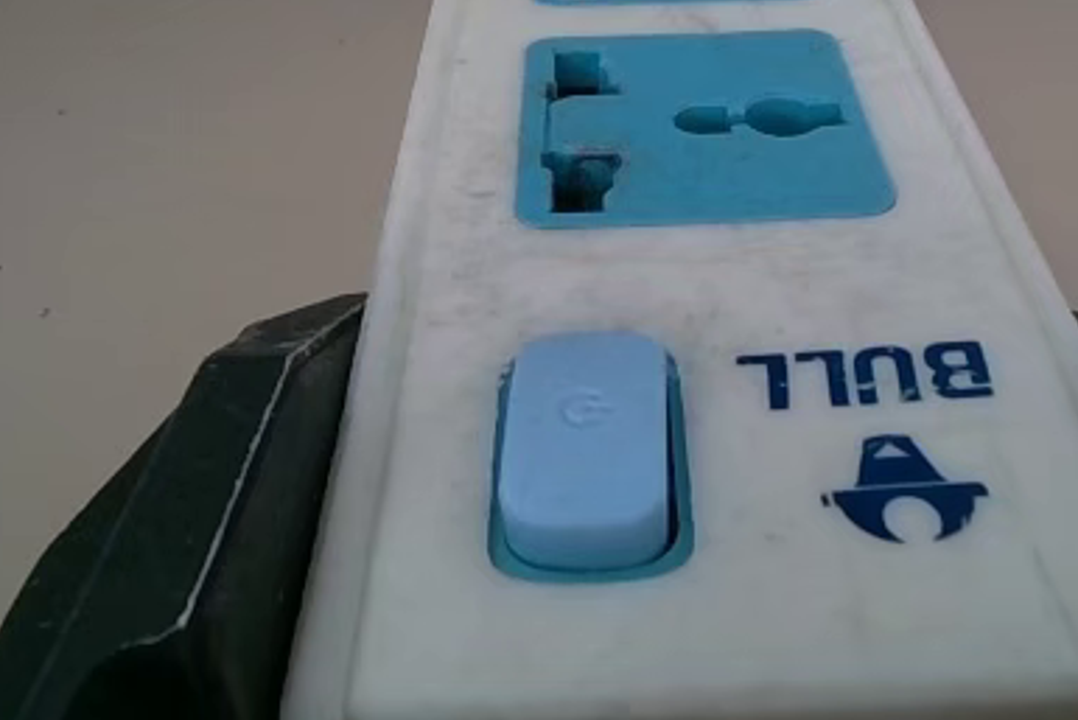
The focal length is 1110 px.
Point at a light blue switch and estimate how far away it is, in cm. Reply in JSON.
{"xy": [583, 494], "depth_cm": 6.6}
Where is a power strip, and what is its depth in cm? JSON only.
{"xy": [746, 494], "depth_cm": 6.9}
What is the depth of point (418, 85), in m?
0.11
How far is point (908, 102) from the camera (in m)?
0.10
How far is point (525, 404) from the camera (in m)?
0.07
